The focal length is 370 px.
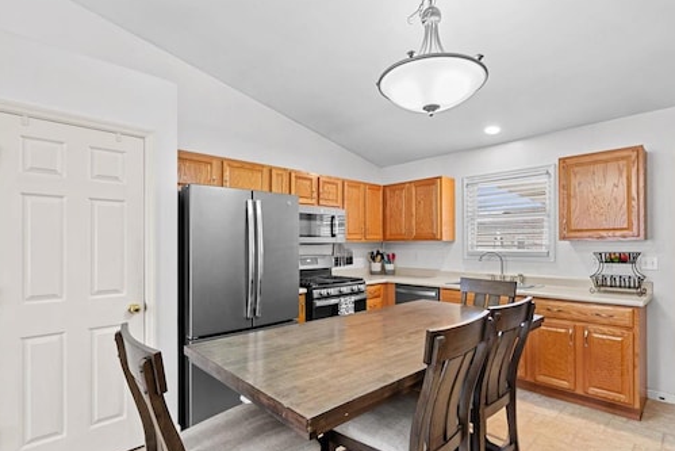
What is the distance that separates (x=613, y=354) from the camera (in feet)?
8.93

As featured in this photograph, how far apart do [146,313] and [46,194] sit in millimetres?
949

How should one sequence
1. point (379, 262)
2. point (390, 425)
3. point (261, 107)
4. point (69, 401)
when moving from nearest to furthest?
1. point (390, 425)
2. point (69, 401)
3. point (261, 107)
4. point (379, 262)

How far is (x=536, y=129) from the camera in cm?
368

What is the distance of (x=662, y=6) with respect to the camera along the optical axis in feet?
6.91

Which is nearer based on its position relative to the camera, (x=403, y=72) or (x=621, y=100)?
(x=403, y=72)

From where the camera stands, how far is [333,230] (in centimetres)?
420

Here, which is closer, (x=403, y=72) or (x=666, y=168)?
(x=403, y=72)

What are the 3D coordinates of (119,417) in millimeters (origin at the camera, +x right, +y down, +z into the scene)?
(-1447, 1288, 2531)

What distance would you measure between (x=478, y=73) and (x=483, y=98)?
5.91 ft

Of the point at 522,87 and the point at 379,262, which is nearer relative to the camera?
the point at 522,87

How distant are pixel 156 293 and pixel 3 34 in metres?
1.71

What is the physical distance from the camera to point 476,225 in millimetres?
4337

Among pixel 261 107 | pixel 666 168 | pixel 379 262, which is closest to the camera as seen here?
pixel 666 168

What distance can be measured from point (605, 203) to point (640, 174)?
33 cm

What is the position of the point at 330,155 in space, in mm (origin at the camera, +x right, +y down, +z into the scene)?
(-68, -869, 4755)

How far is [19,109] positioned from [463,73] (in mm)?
2441

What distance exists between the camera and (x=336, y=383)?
4.06 ft

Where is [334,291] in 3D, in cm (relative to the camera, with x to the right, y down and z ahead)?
(-2, 67, 375)

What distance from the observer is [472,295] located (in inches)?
130

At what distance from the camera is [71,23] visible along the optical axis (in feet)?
9.02

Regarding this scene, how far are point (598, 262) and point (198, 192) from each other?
3540mm

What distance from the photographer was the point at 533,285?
146 inches
